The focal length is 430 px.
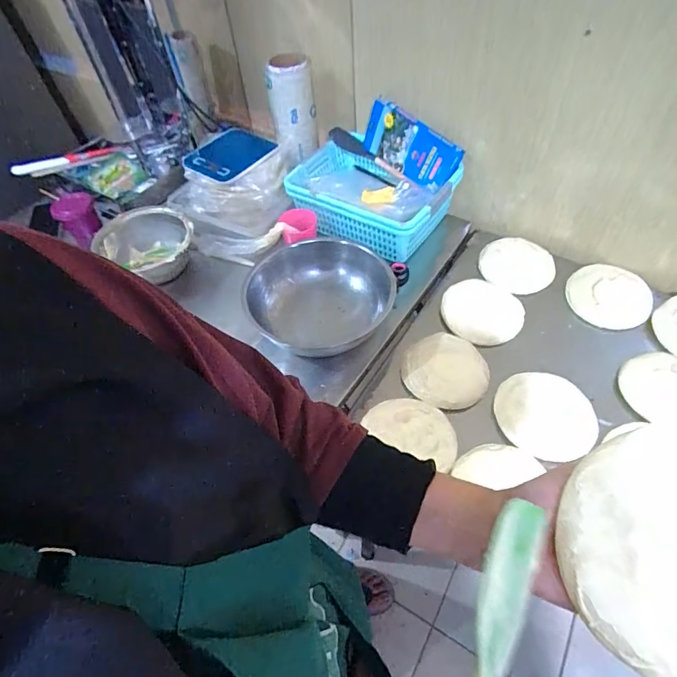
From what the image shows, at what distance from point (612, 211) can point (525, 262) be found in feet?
0.550

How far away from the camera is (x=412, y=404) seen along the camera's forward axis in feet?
2.303

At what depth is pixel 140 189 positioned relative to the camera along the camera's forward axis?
95.9 centimetres

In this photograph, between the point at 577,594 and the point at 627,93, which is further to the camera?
the point at 627,93

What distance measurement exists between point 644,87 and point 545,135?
0.156 metres

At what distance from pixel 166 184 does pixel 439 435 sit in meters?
0.792

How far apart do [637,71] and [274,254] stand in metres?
0.635

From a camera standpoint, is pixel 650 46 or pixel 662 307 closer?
pixel 650 46

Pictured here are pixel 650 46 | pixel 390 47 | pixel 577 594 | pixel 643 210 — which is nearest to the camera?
pixel 577 594

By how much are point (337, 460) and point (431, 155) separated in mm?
727

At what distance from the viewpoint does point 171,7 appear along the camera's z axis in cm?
84.3

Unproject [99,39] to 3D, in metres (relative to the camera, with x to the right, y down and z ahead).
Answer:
(-0.545, -0.681, 0.981)

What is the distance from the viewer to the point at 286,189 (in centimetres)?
87.9

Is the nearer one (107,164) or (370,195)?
(370,195)

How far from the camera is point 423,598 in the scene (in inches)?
44.78

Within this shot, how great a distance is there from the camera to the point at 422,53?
0.854 meters

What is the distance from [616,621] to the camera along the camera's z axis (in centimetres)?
25.2

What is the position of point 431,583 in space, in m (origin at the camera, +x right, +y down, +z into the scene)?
(0.246, 0.651, 1.143)

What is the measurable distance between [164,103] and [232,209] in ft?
1.292

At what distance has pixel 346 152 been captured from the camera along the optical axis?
97.7 cm

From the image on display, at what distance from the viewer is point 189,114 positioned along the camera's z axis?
3.185 ft

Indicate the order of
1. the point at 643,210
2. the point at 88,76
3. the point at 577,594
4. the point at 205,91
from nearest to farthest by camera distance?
the point at 577,594
the point at 643,210
the point at 205,91
the point at 88,76

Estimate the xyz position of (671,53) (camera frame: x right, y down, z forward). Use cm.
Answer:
(46.2, -39.5, 59.7)
